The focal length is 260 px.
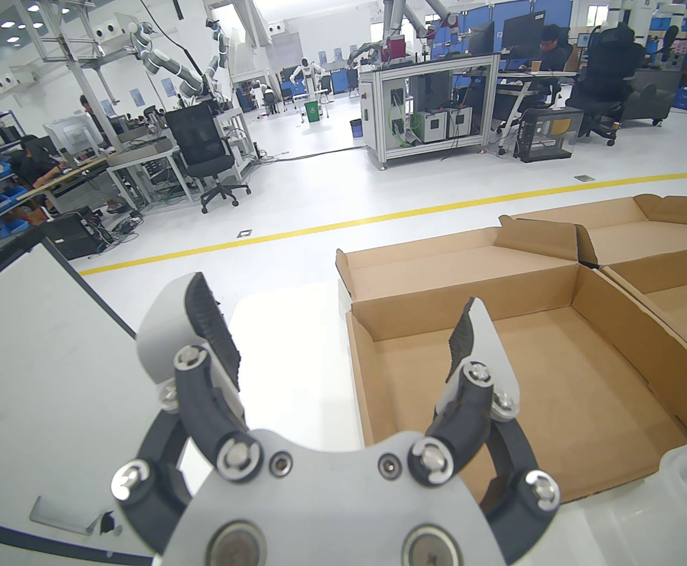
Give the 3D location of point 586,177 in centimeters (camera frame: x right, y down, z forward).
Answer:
(218.6, -94.1, 205.9)

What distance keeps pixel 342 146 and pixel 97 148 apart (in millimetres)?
3378

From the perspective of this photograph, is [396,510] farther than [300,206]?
No

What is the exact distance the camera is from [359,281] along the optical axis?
440 millimetres

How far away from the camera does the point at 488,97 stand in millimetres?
2470

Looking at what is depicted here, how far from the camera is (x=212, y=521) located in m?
0.048

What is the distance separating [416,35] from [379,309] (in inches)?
154.01

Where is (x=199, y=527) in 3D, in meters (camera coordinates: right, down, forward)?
(-0.027, 0.048, 0.047)

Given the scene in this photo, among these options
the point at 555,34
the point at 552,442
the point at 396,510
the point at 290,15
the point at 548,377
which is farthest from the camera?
the point at 290,15

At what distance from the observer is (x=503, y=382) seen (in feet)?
0.261

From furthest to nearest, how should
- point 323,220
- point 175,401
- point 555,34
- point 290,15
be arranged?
point 290,15
point 555,34
point 323,220
point 175,401

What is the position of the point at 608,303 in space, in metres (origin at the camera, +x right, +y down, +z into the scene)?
(0.332, 0.022, 0.287)

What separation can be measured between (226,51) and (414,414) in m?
5.026

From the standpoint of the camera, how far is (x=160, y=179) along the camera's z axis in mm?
3837

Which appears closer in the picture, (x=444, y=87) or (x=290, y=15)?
(x=444, y=87)

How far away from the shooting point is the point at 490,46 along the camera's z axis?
7.752 feet

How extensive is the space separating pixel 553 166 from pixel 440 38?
187.4cm

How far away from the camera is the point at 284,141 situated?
187.66 inches

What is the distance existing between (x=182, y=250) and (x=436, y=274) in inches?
100.10

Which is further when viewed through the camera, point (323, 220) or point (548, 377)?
point (323, 220)

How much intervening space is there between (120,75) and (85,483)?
18.597 ft

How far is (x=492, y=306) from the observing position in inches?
13.56

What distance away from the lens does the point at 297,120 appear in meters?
5.859
